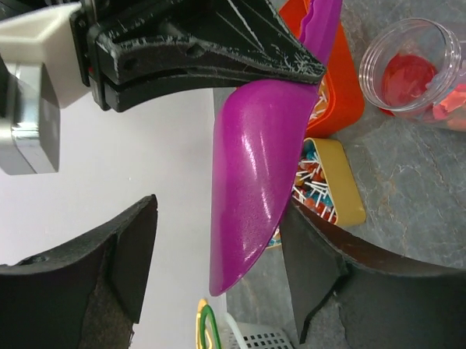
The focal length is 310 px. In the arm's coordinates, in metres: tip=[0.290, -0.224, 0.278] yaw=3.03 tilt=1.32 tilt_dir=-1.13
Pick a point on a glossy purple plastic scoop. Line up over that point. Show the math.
Glossy purple plastic scoop: at (262, 119)
Where the gripper would land: (217, 201)
Error right in the image ≈ 0.018 m
Error up in the image ≈ 0.038 m
Image right, in the arm's axes = (cos(yaw), sin(yaw)) = (cos(3.03), sin(3.03)) = (-0.994, 0.111)
Image up, in the arm's axes = (-sin(yaw), cos(yaw)) = (-0.111, -0.994)
Move = error right * image right + error up * image up = 0.018 * (-0.994, 0.111) + 0.038 * (-0.111, -0.994) = (-0.022, -0.036) m
New position = tip + move = (0.290, -0.224) + (-0.022, -0.036) = (0.268, -0.260) m
Length of the move = sqrt((-0.022)^2 + (-0.036)^2) = 0.042 m
Lined up before the move (within 0.02 m)? 0.042 >= 0.02, so no
